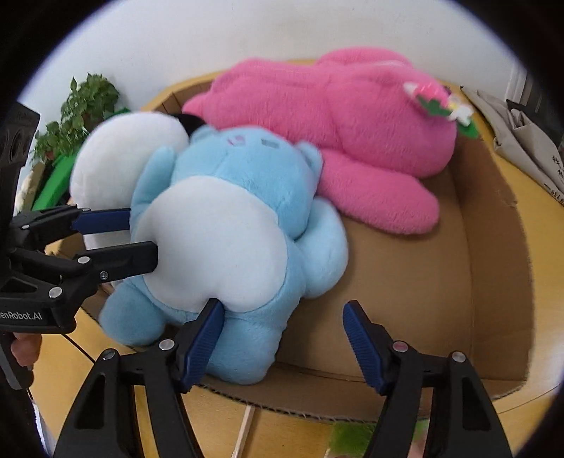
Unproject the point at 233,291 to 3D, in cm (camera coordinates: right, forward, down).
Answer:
(-2.6, 10.9, 2.4)

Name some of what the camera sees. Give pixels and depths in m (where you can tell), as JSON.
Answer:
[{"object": "potted green plant", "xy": [81, 106]}, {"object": "yellow-wood table", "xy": [550, 246]}, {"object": "cardboard box", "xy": [493, 254]}, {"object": "white belly", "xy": [225, 225], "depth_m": 0.111}, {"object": "grey bag", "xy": [521, 140]}]

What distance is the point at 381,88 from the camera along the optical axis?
0.420 feet

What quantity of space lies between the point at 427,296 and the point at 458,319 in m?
0.04

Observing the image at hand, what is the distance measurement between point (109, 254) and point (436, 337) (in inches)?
9.16

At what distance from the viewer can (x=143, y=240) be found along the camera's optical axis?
0.389 ft

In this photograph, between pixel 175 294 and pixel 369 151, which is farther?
pixel 369 151

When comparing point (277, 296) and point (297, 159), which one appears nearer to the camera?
point (277, 296)

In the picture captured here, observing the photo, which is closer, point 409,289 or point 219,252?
point 219,252

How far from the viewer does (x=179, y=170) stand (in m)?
0.14

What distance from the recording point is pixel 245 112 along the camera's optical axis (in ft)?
0.55

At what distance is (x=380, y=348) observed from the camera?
7.3 cm

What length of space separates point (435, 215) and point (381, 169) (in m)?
0.06

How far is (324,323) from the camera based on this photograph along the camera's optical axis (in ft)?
0.52

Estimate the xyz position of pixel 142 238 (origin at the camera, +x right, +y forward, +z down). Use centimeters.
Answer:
(-9.1, 11.9, -0.3)

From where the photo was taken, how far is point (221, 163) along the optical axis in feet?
0.40

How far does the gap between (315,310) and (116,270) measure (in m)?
0.14

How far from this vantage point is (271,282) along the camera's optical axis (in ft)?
0.37
